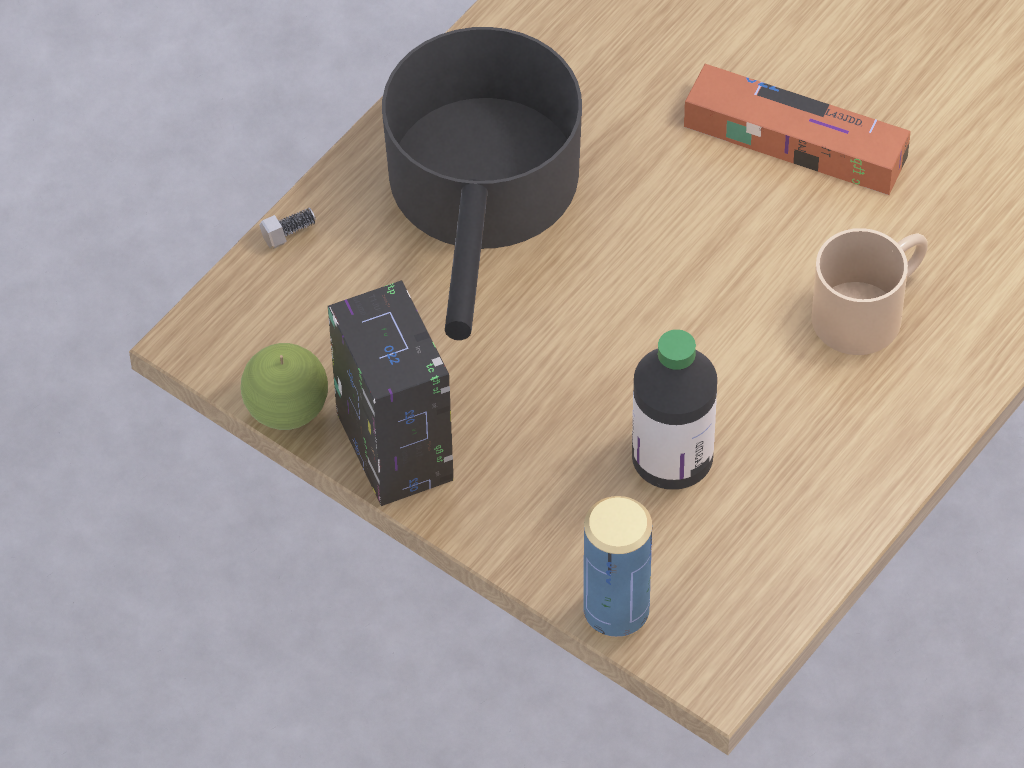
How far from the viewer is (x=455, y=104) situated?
351.0 centimetres

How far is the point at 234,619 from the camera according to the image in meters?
4.265

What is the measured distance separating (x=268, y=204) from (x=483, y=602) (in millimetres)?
589

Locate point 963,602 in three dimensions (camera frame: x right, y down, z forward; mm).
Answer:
(481, 233, 4266)

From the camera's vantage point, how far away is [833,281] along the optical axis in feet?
11.111

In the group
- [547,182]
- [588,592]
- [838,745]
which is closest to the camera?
[588,592]

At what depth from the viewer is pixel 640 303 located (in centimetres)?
339.1

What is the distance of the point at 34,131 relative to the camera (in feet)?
15.230

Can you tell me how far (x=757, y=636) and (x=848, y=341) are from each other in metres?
0.289

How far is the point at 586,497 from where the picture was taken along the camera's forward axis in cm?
328.1

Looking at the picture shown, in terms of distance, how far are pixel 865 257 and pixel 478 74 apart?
1.262 feet

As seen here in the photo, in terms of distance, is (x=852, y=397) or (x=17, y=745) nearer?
(x=852, y=397)

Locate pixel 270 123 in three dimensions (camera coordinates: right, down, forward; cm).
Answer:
(-28.0, -30.2, 464.5)

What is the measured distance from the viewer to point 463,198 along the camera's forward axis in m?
3.339

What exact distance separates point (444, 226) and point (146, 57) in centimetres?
136.9

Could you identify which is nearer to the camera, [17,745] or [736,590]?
[736,590]

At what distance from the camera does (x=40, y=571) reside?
4.302 m

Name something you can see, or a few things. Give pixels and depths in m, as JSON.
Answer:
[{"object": "pot", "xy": [481, 146], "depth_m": 3.484}, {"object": "can", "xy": [617, 566], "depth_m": 3.112}]
